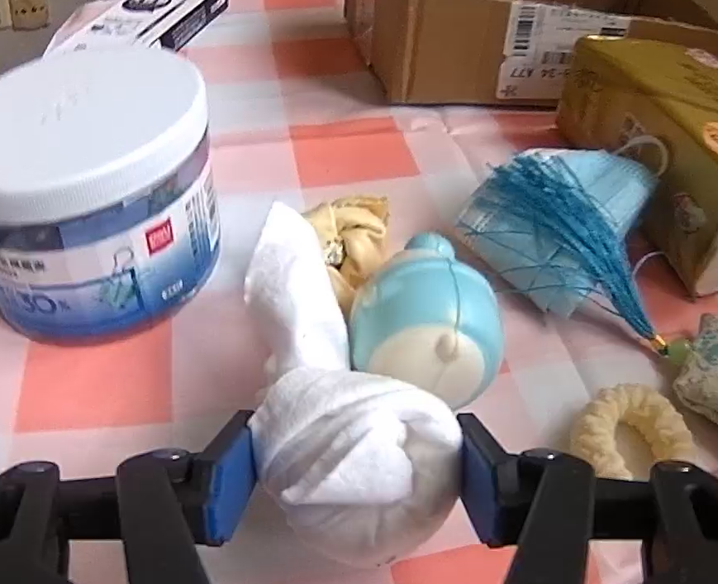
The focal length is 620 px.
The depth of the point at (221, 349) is 206 mm.
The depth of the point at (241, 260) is 236 mm.
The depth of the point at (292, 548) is 155 mm.
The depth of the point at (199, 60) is 362 mm.
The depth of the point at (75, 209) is 163 mm.
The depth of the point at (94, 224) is 170 mm.
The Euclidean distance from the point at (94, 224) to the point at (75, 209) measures 8 mm.
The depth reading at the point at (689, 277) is 229 mm.
